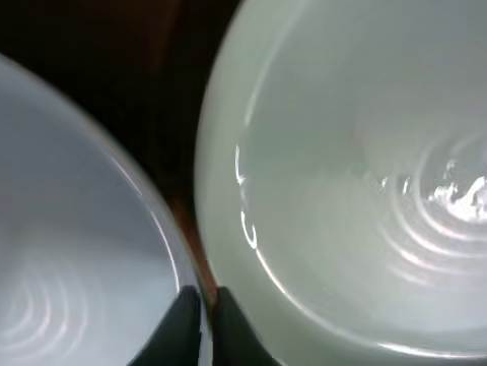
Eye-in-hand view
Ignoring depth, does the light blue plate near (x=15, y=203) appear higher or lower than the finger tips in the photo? The light blue plate near (x=15, y=203) is higher in the photo.
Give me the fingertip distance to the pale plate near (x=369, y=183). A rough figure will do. Close to 7cm.
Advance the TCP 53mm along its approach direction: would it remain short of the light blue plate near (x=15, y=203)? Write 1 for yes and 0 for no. 0
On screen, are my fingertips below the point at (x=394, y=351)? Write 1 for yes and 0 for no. 0.
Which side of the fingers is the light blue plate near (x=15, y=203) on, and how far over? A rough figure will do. Looks like 6cm to the left.
